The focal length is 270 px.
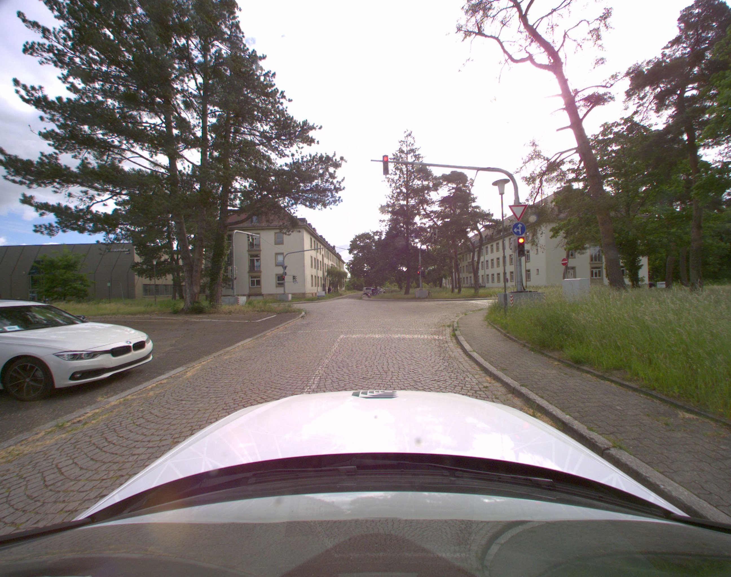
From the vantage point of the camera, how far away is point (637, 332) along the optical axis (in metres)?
4.59

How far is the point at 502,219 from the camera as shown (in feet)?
34.4

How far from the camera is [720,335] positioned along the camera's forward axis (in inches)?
131

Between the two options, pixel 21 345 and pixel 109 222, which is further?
pixel 109 222

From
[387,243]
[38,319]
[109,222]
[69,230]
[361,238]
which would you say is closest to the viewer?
[38,319]

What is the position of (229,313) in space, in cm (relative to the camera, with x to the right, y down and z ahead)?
(-883, 161, 1712)

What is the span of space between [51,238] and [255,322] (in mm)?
11203

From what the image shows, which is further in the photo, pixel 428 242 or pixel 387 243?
pixel 387 243

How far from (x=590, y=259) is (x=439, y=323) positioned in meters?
47.4

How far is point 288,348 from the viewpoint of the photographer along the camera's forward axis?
7391mm

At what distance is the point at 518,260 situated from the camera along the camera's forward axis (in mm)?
53954

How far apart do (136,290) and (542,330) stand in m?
58.4

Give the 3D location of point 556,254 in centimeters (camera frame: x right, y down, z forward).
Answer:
(3056, -523, 4503)

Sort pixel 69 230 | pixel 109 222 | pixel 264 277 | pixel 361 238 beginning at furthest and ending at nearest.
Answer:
pixel 361 238, pixel 264 277, pixel 69 230, pixel 109 222

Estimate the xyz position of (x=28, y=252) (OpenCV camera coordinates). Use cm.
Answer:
(-5721, -578, 4571)

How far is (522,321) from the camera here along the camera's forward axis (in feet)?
24.6

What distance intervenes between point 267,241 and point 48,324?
4269 centimetres

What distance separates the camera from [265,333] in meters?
10.2

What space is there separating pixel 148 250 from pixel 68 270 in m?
8.61

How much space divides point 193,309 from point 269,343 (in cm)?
1174

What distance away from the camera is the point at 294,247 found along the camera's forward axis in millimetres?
45281

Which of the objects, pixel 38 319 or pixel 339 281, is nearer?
pixel 38 319

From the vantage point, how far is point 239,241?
45.3 m
